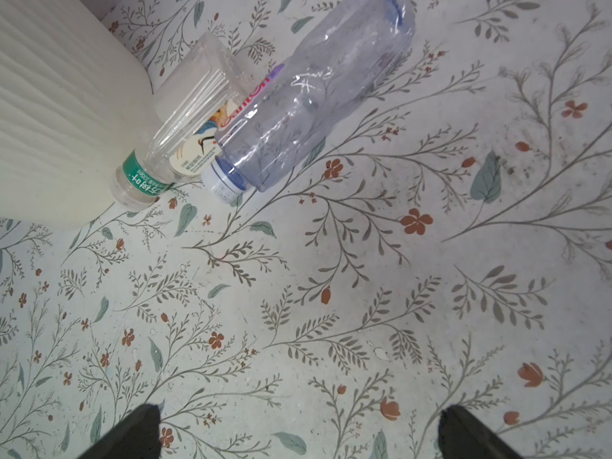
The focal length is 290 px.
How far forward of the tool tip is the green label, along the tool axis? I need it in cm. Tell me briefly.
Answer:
20cm forward.
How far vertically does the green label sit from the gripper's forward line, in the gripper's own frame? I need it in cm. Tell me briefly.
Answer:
Around 3cm up, I think.
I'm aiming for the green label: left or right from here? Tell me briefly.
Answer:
Looks like left.
